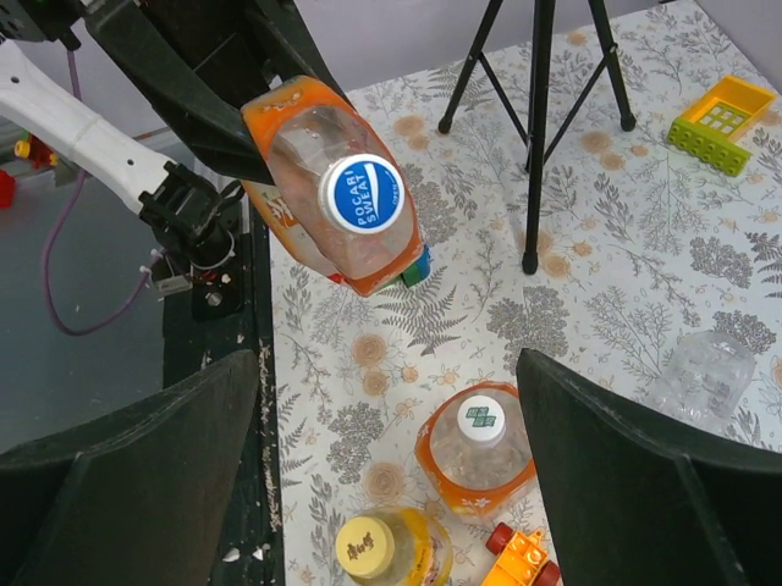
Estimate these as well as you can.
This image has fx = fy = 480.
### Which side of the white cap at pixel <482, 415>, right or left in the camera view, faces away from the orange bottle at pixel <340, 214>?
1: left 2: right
2: right

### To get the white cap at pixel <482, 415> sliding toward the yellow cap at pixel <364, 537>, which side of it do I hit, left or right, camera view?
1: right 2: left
1: right

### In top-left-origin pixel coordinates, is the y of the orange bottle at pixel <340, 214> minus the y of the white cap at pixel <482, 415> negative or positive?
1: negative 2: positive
1: negative

